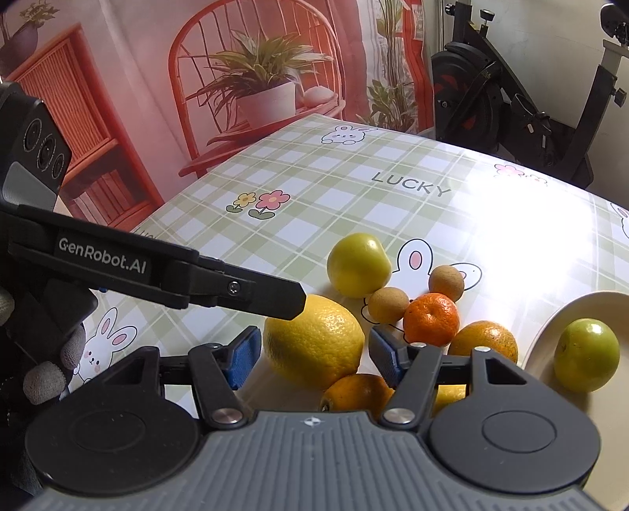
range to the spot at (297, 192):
34.9 cm
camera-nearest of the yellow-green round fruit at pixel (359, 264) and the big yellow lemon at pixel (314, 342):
the big yellow lemon
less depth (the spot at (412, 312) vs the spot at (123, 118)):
the spot at (412, 312)
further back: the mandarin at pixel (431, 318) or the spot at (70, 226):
the mandarin at pixel (431, 318)
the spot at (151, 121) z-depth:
50.7 cm
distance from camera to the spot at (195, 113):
55.1 cm
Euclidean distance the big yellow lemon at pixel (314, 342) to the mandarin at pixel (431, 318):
7.4 cm
